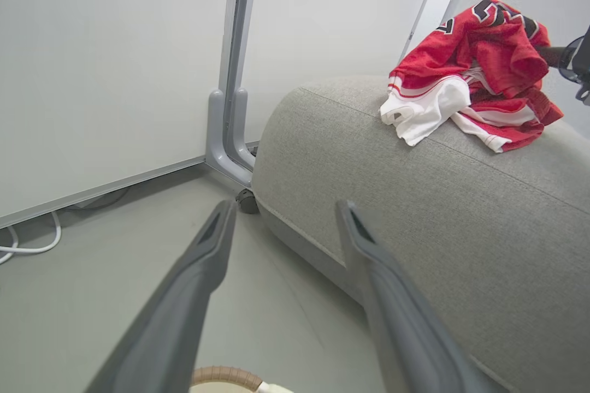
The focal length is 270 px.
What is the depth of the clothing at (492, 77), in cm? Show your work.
Actual size ~ 20.1 cm
Edges: (418, 143), (547, 30)
Apparent size = sqrt((547 - 418)**2 + (143 - 30)**2) = 171 px
Depth = focal length * actual size / apparent size = 270 * 20.1 / 171 = 31.7 cm
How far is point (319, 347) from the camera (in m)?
0.425
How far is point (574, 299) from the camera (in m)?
0.245
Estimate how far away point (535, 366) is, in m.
0.280
